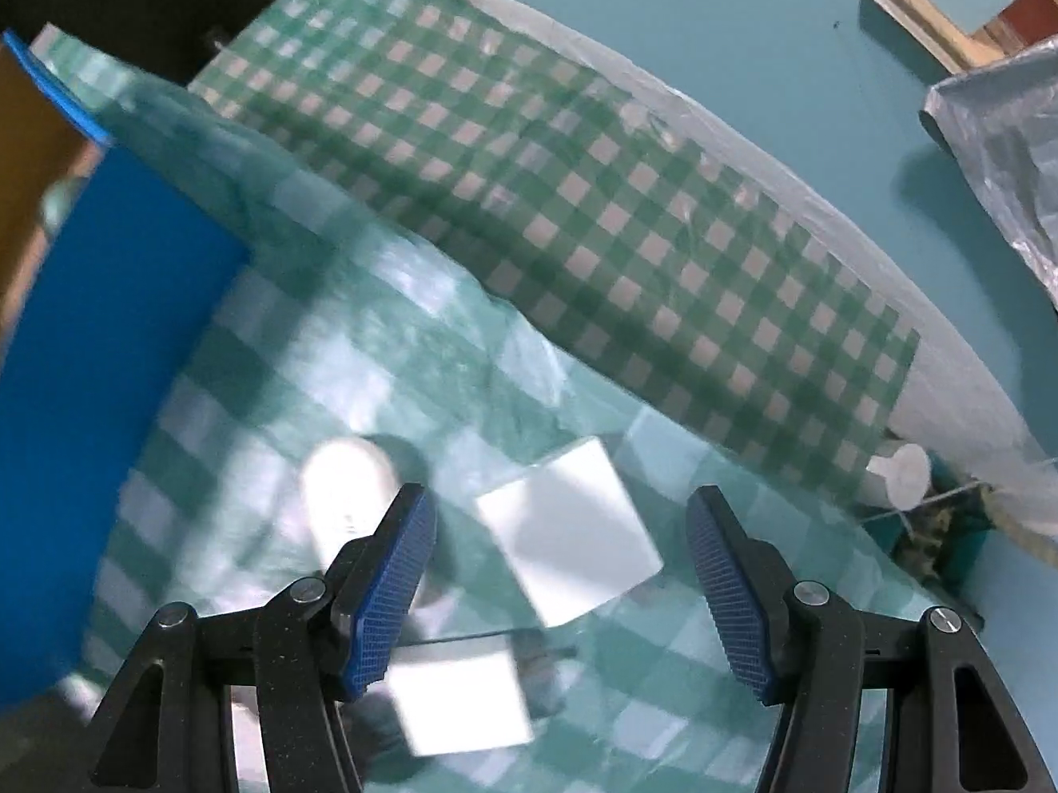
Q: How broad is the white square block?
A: 5.0cm
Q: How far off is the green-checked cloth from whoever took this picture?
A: 55.2cm
